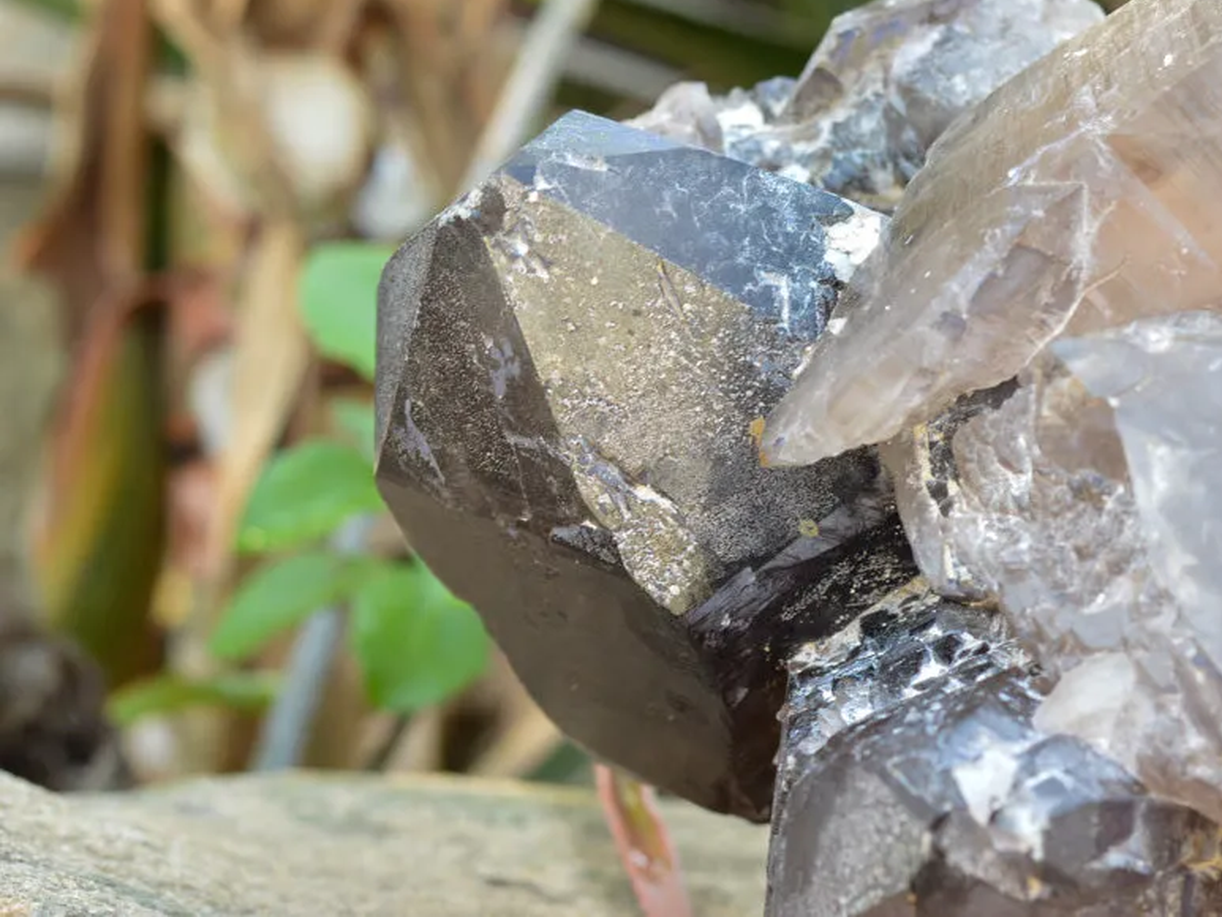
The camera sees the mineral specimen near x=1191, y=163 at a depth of 186 millimeters.
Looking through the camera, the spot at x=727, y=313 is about 196 millimeters away.
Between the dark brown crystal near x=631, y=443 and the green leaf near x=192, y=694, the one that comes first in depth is the dark brown crystal.
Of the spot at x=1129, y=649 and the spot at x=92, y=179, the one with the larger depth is the spot at x=92, y=179.
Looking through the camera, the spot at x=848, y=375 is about 188 millimeters away.
